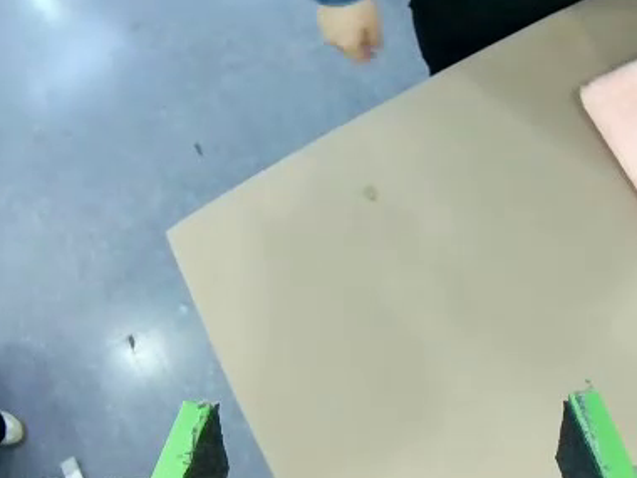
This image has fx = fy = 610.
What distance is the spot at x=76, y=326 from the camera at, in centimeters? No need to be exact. Roughly 182 cm.
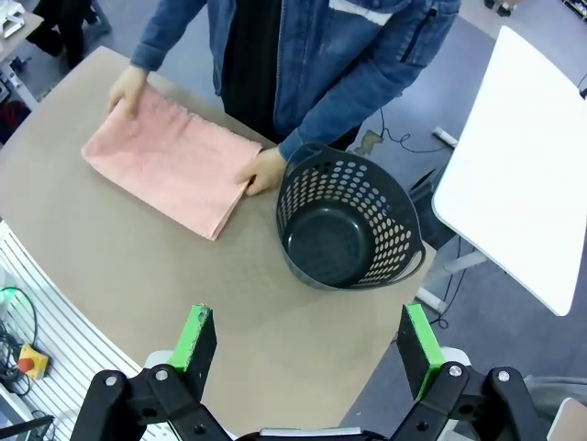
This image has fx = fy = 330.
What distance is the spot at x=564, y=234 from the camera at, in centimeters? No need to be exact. Roughly 84 cm.
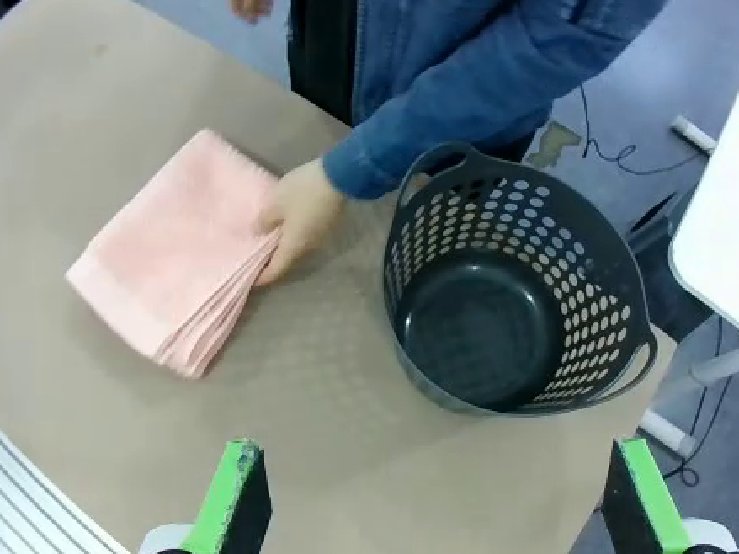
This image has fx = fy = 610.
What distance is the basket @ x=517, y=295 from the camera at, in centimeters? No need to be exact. Roughly 73 cm.
